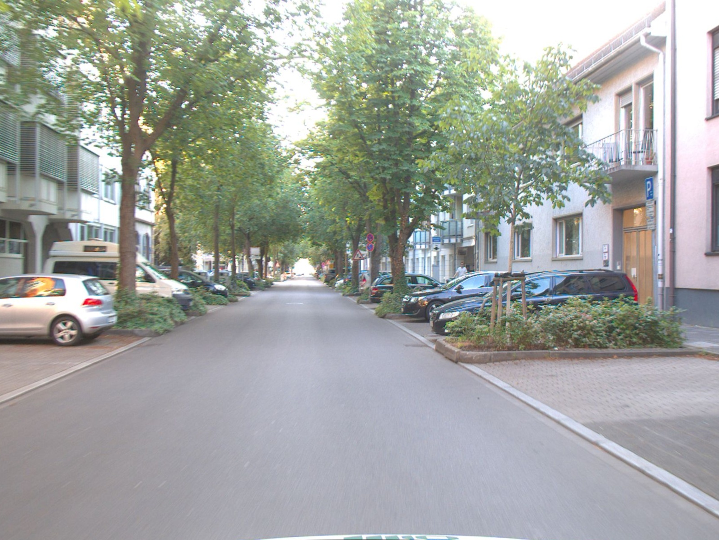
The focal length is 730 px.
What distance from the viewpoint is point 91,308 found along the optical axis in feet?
51.7

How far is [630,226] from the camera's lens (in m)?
22.2

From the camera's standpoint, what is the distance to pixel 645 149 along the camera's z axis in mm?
19745

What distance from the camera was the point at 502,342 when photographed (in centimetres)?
1307

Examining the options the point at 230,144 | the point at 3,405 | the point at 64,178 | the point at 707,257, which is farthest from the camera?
the point at 64,178

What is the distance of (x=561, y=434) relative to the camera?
23.7 feet

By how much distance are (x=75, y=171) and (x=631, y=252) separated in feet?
70.9

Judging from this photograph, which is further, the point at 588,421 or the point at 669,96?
the point at 669,96

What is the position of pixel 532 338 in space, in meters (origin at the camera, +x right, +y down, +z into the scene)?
(3.15, 1.18, 13.20)

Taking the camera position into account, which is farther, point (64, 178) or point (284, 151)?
point (284, 151)

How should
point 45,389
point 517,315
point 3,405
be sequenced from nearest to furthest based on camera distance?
point 3,405 → point 45,389 → point 517,315

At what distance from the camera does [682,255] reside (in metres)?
18.0

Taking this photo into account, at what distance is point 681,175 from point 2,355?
15.9 metres

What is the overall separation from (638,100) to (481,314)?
9.64m

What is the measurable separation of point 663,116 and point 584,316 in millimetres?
8291

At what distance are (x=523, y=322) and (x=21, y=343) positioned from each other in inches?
428

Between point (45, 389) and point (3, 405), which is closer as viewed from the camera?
point (3, 405)

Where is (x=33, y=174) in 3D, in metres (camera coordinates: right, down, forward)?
(-11.28, -3.14, 25.15)

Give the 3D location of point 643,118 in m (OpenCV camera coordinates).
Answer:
(8.21, -4.16, 20.88)

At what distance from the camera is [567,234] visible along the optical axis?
2918 centimetres

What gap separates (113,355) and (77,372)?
2.15 metres

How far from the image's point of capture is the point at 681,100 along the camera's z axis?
59.3ft

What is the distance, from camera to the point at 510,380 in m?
10.7
